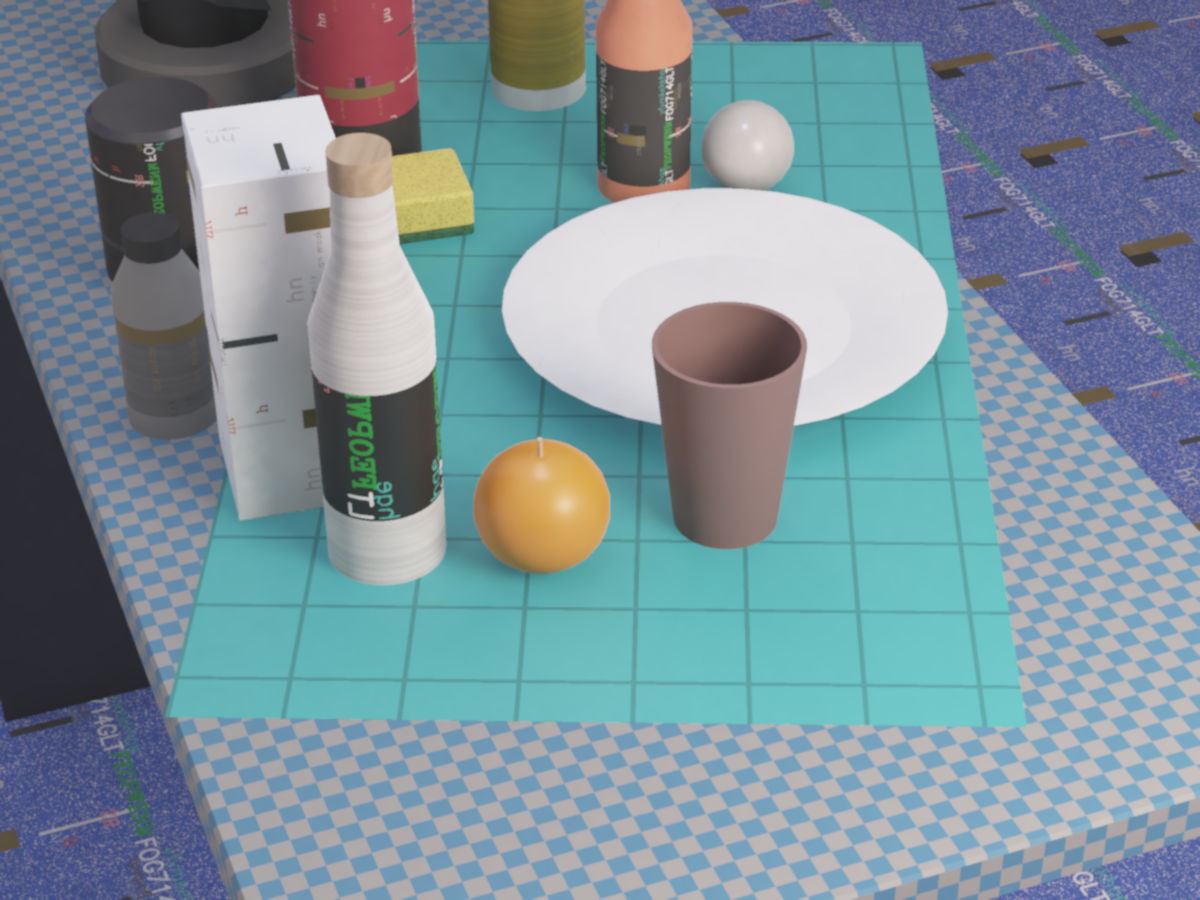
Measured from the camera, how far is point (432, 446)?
1270 mm

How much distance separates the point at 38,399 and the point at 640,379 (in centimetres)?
107.7

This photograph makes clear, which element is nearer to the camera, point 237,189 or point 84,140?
point 237,189

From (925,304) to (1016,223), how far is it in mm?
1876

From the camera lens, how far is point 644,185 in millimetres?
1583

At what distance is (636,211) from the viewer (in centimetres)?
155.8

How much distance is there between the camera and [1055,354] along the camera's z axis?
3.065 meters

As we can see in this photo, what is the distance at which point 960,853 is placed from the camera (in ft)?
3.756

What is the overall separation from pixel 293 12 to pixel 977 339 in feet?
1.500

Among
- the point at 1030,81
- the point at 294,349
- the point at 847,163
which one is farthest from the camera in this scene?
the point at 1030,81

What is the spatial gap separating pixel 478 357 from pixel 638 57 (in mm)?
212

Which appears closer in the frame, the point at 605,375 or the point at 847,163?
the point at 605,375

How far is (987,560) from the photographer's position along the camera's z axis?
51.60 inches

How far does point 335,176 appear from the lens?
118.3 centimetres

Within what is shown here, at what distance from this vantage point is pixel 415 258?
154.8 centimetres

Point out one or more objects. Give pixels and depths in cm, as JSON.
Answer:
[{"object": "cup", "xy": [727, 423], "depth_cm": 126.3}, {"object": "box", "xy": [262, 288], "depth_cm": 126.6}]

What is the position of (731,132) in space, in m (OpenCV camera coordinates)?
(0.079, -0.191, 1.569)

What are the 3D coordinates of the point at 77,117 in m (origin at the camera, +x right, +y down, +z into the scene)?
(-0.339, -0.216, 1.692)
